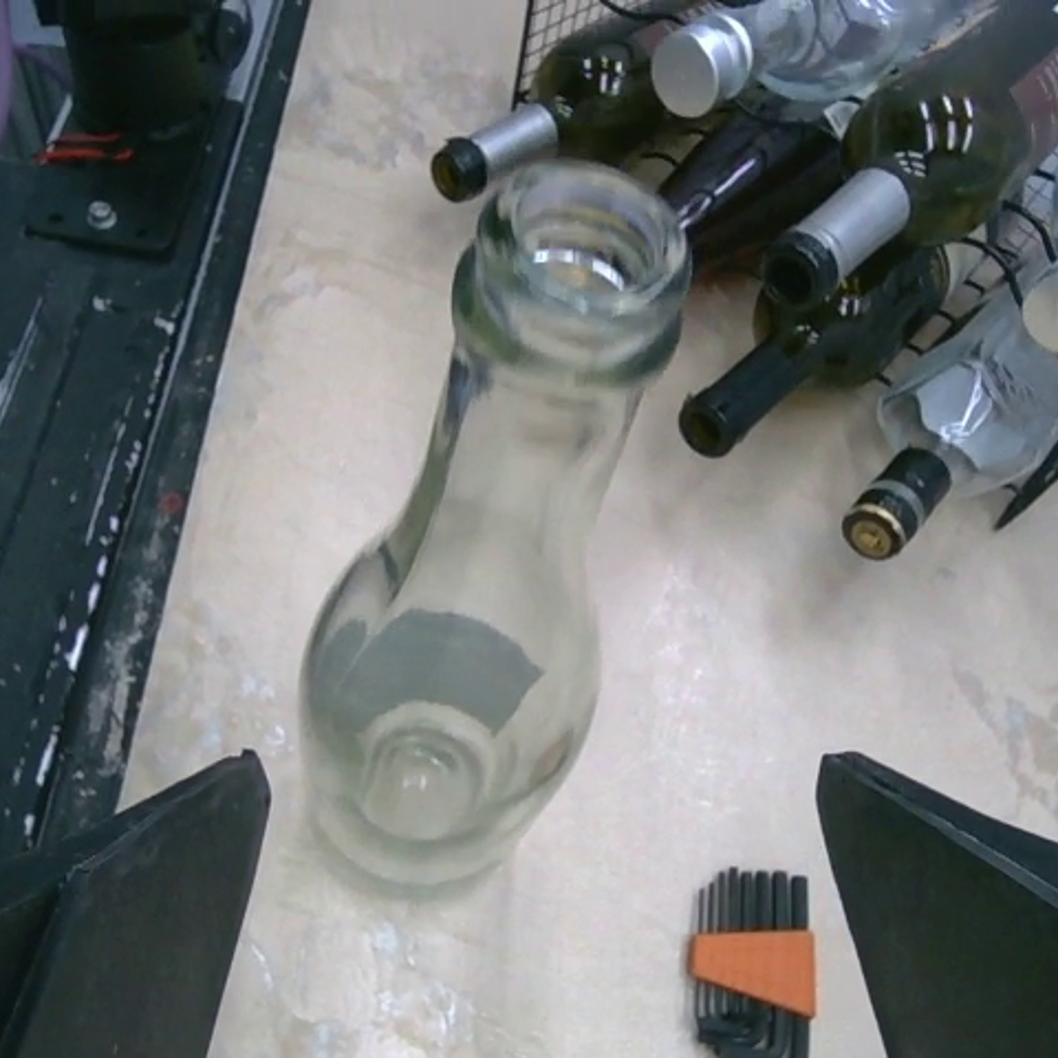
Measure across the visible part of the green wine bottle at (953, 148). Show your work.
Real size ≈ 6.7 cm
Edge pixels: (889, 84), (1003, 197)
Size in the image = √((1003 − 889)² + (197 − 84)²) = 161 px
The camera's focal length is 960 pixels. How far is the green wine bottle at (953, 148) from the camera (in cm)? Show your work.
Depth = focal length × real size / size in the image = 960 × 6.7 / 161 = 40.0 cm
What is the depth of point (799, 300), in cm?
36.3
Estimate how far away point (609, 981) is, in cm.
36.1
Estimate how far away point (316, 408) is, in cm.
46.0
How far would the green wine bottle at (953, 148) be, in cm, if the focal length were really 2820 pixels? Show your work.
Depth = focal length × real size / size in the image = 2820 × 6.7 / 161 = 117.4 cm
